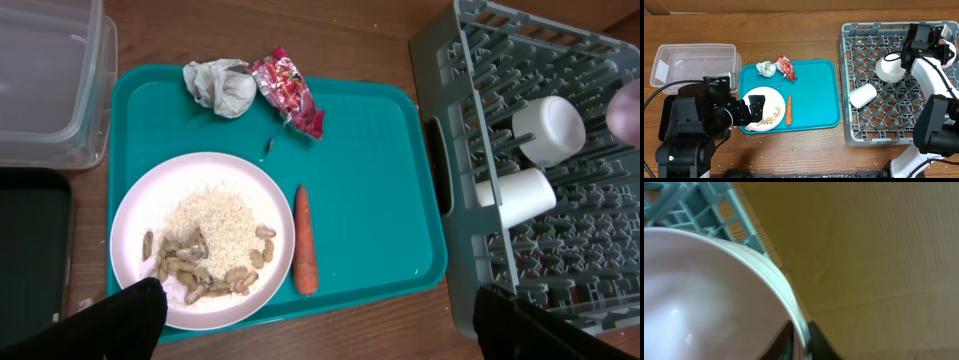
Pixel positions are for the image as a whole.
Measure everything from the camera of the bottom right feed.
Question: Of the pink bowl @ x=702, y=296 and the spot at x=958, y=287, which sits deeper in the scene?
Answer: The spot at x=958, y=287, by depth.

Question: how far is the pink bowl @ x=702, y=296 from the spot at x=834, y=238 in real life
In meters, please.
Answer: 0.301m

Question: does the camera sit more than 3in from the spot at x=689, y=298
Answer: yes

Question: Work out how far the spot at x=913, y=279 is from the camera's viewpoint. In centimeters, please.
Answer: Looks like 34.3cm.

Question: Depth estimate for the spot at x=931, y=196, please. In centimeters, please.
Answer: 27.6cm or so.

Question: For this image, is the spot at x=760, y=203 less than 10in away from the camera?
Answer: no

